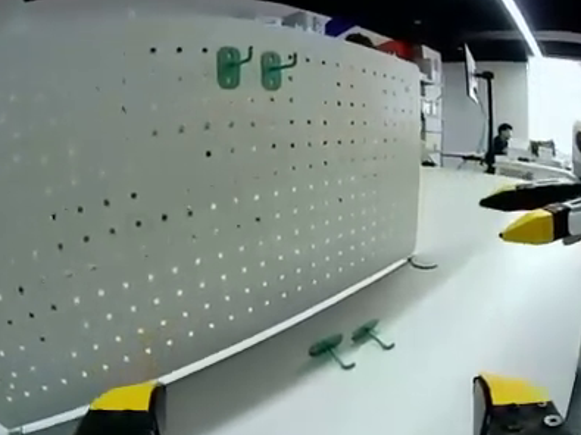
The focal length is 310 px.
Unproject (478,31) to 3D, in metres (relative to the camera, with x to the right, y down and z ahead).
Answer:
(2.798, -2.972, 3.522)

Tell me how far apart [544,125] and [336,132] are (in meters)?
5.372

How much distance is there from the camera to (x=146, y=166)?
0.254 metres

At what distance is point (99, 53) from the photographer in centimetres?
20.1

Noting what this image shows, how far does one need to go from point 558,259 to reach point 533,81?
518.3 cm

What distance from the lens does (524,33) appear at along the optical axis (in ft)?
8.789

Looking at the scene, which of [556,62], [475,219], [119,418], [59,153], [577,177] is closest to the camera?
[119,418]

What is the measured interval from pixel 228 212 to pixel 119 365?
20.0 cm

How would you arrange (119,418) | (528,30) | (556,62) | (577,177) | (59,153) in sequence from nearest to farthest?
(119,418)
(59,153)
(577,177)
(528,30)
(556,62)

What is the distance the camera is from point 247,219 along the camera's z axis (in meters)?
0.332

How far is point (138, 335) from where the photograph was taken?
0.271 metres

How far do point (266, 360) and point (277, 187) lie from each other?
200 mm

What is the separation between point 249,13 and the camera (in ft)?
8.892

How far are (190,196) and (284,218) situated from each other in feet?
0.391

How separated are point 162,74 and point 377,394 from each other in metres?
0.369

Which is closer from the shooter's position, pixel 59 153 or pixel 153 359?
pixel 59 153

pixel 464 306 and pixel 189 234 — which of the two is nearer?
pixel 189 234

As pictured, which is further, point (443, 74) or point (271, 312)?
point (443, 74)

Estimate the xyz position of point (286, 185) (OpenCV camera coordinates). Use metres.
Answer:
(-0.005, -0.036, 0.356)

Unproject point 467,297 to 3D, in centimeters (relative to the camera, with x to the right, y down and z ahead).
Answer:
(27.4, 12.2, 41.8)

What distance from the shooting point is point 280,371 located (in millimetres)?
315

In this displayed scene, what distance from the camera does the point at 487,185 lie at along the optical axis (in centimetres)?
129.9

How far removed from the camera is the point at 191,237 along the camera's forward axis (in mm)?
295
